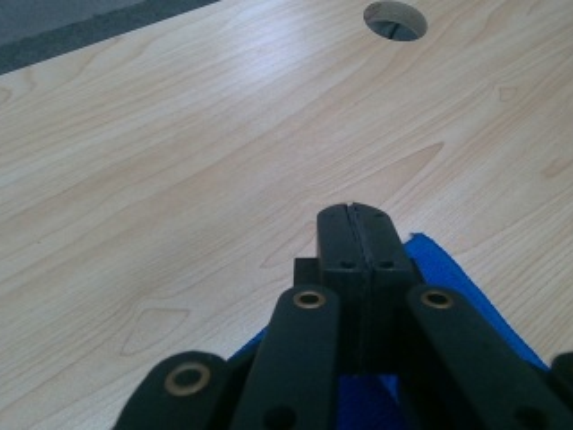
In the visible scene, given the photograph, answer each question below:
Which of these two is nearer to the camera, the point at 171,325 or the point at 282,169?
the point at 171,325

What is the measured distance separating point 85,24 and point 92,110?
1150 millimetres

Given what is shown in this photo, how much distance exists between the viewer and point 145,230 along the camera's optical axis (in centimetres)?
19.2

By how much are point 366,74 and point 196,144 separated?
0.401 feet

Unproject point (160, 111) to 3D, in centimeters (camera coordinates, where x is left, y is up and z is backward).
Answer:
(7.3, 6.0, -23.0)

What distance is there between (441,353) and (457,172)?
0.183 meters

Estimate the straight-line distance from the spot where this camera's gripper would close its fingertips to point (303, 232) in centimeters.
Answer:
8.3

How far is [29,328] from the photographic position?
0.168 meters

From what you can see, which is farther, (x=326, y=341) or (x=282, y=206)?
(x=282, y=206)

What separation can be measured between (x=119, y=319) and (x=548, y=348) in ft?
0.636

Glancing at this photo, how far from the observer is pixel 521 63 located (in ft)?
0.894

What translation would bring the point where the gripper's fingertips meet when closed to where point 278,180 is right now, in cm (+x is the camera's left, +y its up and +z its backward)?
(2.1, 2.6, -9.8)

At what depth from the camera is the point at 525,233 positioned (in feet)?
0.661

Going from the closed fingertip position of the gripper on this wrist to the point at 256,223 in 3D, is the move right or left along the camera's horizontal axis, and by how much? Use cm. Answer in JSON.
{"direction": "left", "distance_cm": 3.1}

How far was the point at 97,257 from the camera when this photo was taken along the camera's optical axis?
0.185m

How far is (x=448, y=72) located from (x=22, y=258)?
273 mm

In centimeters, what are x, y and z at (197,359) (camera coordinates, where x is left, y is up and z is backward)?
(1.4, -2.3, -6.4)

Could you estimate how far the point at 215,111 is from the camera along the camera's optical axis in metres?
0.233

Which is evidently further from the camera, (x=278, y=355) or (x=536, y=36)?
(x=536, y=36)

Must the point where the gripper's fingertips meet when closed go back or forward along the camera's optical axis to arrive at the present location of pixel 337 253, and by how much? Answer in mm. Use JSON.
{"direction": "back", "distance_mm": 21}

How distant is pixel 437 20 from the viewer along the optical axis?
291 millimetres

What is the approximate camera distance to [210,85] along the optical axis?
0.243 m

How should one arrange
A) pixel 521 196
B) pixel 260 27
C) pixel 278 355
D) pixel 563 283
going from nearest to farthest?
pixel 278 355 → pixel 563 283 → pixel 521 196 → pixel 260 27

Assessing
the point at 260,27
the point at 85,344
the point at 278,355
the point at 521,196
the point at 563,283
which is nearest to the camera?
the point at 278,355

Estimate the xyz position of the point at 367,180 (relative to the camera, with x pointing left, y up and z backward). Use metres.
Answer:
(-0.045, 0.019, -0.214)

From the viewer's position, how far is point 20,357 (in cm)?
16.2

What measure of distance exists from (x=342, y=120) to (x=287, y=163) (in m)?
0.048
